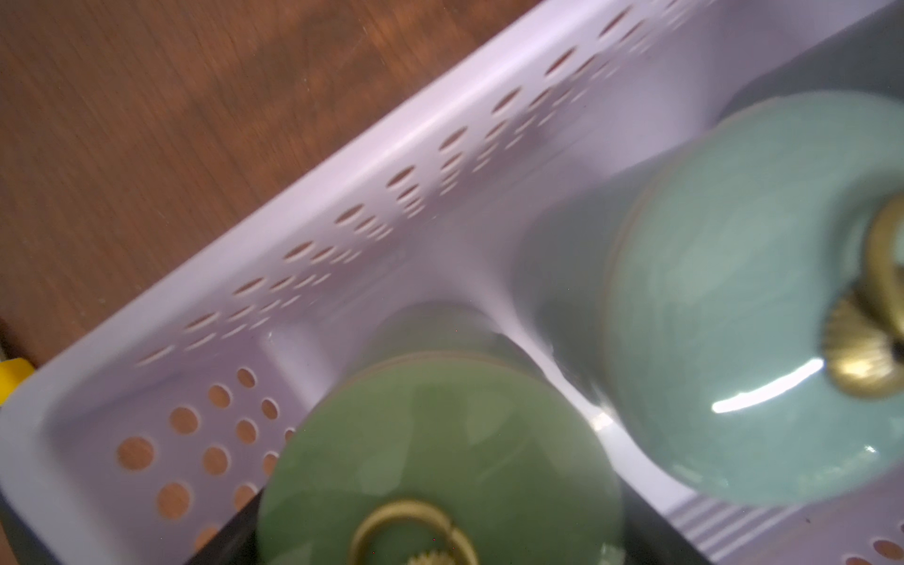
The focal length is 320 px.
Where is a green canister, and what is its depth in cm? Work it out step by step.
Position in the image: (707, 285)
Edges: (708, 133), (708, 493)
Size in the image = 493 - 133 = 360 px
Real size ~ 6.9 cm
Depth = focal length * real size / size in the image = 320 * 6.9 / 360 = 6.1 cm
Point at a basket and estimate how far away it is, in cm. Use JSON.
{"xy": [146, 430], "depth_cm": 8.9}
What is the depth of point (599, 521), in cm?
6.0
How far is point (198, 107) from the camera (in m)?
0.137
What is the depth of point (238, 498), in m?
0.103
